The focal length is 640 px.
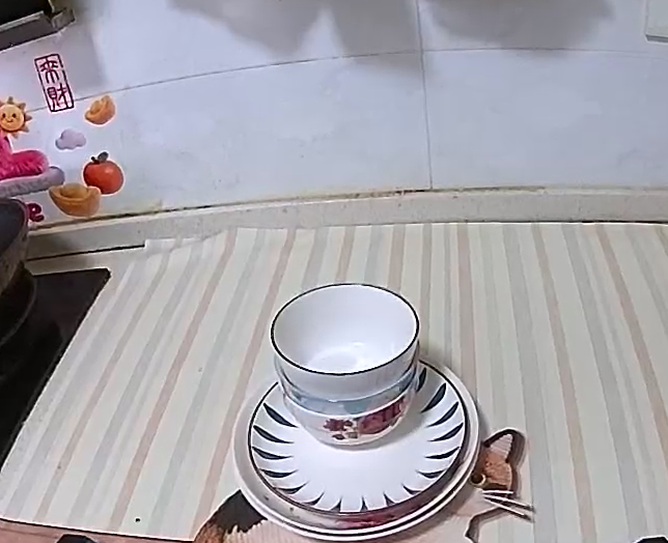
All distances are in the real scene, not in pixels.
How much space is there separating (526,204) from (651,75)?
0.792 feet

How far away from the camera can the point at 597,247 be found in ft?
2.505

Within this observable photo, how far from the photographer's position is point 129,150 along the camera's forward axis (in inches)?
33.39

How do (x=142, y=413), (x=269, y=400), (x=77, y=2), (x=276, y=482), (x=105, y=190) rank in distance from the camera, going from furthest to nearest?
1. (x=105, y=190)
2. (x=77, y=2)
3. (x=142, y=413)
4. (x=269, y=400)
5. (x=276, y=482)

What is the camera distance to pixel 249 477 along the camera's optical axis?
49.8 centimetres

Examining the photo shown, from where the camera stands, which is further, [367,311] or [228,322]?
[228,322]

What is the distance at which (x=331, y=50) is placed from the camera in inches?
29.03

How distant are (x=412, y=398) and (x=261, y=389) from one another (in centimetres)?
14.0

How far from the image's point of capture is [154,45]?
2.467 ft

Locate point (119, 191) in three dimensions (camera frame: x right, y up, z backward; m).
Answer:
(-0.309, 0.122, -0.890)

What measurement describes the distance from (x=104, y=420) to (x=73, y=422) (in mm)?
39

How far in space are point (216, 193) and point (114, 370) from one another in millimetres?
298

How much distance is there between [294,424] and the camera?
557mm

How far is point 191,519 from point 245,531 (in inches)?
2.08

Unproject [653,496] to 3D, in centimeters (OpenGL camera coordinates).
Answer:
(27.0, -18.4, -46.6)

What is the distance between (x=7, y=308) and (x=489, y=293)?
56.5 centimetres

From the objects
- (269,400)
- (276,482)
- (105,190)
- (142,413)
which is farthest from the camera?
(105,190)

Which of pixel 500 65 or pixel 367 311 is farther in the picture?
pixel 500 65

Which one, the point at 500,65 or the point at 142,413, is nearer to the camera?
the point at 142,413

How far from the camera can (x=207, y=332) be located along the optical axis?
727 mm

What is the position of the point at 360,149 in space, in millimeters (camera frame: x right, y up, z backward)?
(33, 157, -814)

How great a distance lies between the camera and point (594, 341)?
2.056 ft

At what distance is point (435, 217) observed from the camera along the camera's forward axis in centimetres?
84.3
